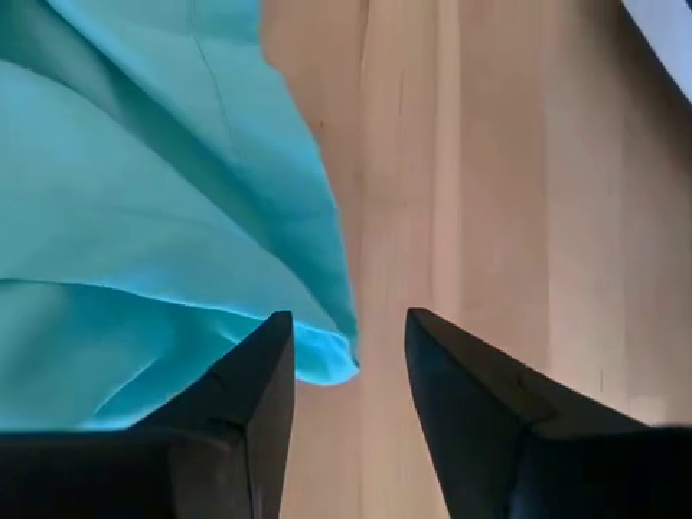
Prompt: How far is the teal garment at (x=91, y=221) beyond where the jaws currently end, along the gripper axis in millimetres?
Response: 52

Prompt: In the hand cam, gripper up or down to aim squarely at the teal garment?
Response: up

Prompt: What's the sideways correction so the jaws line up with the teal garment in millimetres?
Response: left by 81

